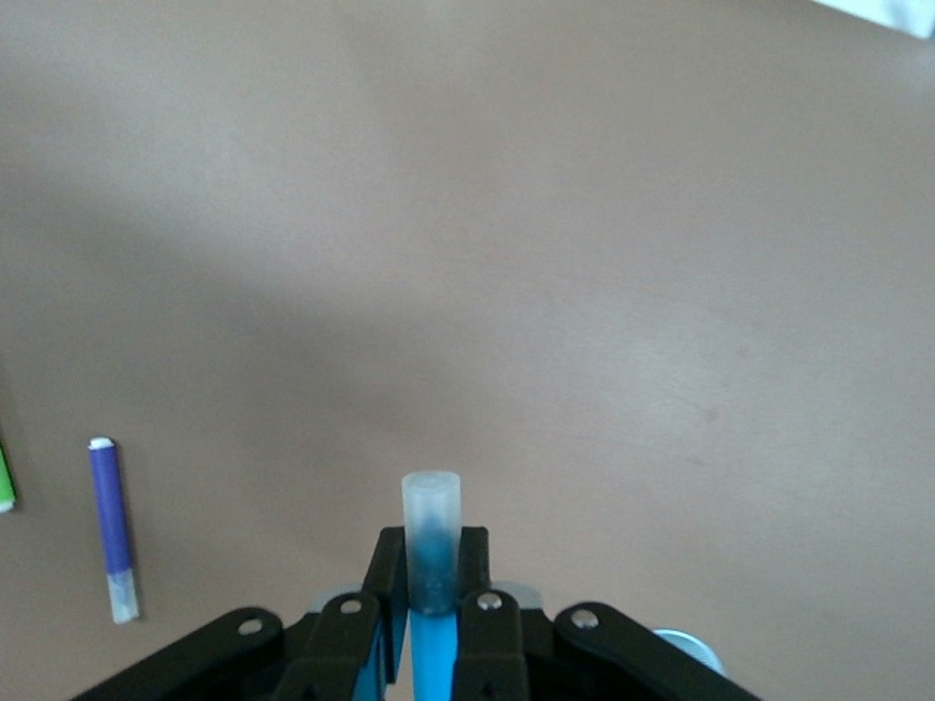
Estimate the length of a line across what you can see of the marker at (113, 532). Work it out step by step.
Actual span: about 13.4 cm
Edges: (100, 437), (126, 620)
Span in pixels = sqrt((126 - 100)^2 + (620 - 437)^2) = 185 px
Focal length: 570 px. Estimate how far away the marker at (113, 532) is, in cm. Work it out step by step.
Distance from the camera = focal length * actual span / span in pixels = 570 * 13.4 / 185 = 41.3 cm
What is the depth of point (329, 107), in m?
0.400
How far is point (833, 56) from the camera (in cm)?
38.0
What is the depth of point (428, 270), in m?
0.398
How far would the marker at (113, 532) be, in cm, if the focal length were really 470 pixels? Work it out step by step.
Distance from the camera = focal length * actual span / span in pixels = 470 * 13.4 / 185 = 34.0 cm
